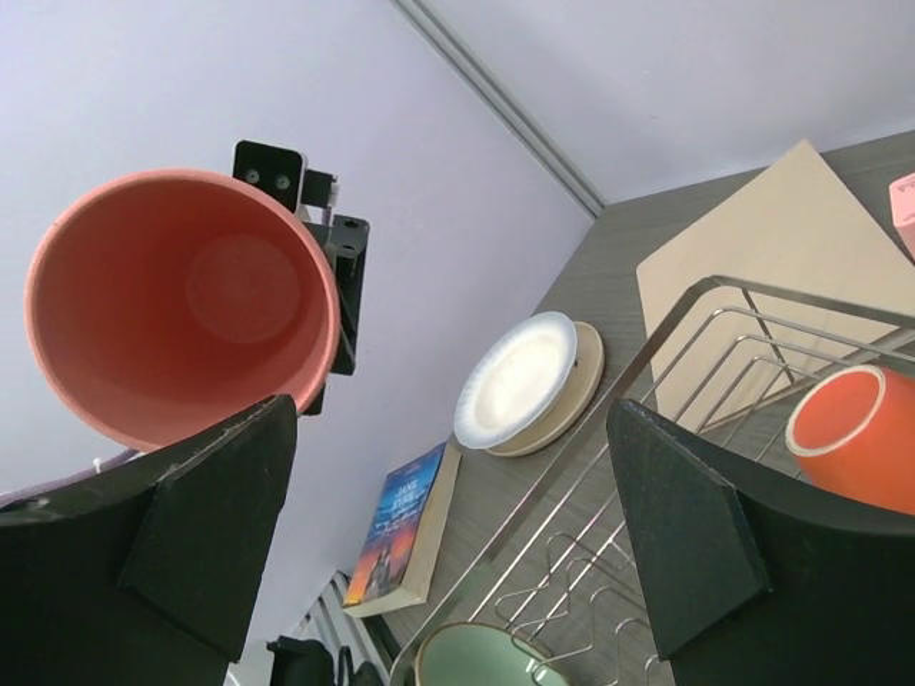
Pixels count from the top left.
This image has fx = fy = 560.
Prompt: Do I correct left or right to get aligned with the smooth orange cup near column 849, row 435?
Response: Right

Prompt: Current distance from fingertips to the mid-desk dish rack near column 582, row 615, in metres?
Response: 0.40 metres

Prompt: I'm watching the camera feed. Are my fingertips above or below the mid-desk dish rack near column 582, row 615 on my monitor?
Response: Above

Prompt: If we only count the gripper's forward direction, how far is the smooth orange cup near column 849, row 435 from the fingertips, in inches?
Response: 2 inches

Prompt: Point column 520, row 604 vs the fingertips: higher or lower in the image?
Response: Lower

